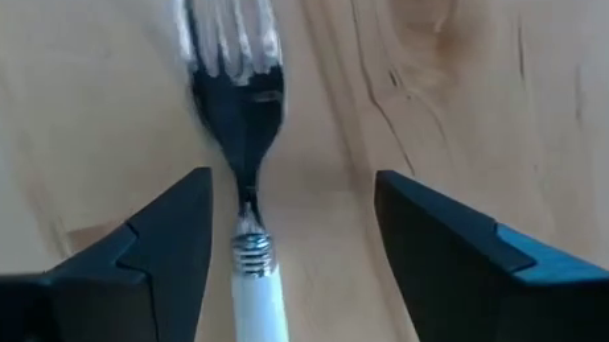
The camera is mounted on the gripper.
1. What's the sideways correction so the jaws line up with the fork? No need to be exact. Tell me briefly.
17mm to the left or so.
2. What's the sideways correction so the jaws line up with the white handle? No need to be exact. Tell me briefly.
12mm to the left or so.
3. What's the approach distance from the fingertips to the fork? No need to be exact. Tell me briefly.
7mm more.
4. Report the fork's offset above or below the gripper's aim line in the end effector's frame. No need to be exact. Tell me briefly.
Shift 25mm up to line up.
